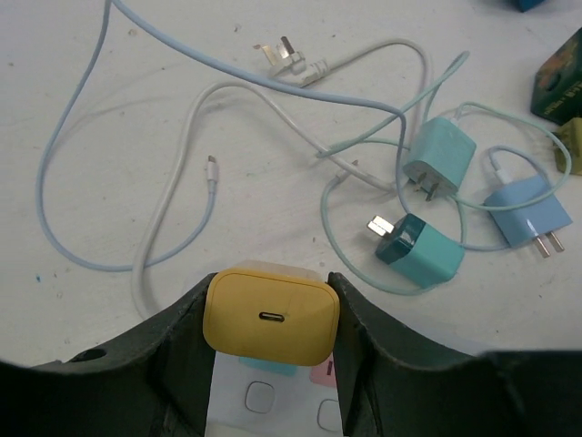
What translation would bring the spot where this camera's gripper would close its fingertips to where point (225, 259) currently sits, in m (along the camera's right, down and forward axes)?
(-0.041, 0.003, 0.100)

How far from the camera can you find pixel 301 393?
199 millimetres

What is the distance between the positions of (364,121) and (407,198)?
0.247ft

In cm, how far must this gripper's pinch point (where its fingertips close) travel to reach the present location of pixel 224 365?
8.5

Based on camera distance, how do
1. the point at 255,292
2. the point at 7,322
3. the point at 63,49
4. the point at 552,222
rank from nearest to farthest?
the point at 255,292
the point at 7,322
the point at 552,222
the point at 63,49

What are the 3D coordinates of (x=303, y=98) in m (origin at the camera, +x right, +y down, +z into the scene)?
(0.005, -0.103, 0.298)

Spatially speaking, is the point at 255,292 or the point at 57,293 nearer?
the point at 255,292

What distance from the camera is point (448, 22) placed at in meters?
0.34

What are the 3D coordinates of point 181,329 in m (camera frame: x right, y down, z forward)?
(-0.029, 0.027, 0.090)

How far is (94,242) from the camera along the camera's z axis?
244 millimetres

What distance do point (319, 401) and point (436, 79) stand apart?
282mm

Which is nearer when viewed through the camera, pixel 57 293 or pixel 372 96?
pixel 57 293

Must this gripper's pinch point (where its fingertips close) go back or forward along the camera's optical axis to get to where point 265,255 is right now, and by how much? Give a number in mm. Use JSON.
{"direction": "forward", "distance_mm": 104}

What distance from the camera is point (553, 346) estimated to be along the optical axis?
250mm

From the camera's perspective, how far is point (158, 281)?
23.9cm

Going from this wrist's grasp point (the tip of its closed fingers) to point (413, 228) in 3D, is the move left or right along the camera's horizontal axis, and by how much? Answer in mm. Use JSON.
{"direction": "right", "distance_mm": 82}

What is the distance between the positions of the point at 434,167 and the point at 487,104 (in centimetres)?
12.2

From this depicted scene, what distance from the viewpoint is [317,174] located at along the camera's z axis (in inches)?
10.88

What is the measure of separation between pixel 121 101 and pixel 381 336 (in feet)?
0.93

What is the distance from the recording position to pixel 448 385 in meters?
0.04

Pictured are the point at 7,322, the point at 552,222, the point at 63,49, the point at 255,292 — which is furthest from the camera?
the point at 63,49

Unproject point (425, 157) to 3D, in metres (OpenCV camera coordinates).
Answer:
(0.090, -0.044, 0.248)

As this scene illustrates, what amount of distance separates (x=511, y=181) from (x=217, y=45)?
26.9 centimetres

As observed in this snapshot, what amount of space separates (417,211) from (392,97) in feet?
0.35

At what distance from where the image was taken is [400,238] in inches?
8.73

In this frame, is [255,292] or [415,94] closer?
[255,292]

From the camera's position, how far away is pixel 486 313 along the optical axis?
25.3 centimetres
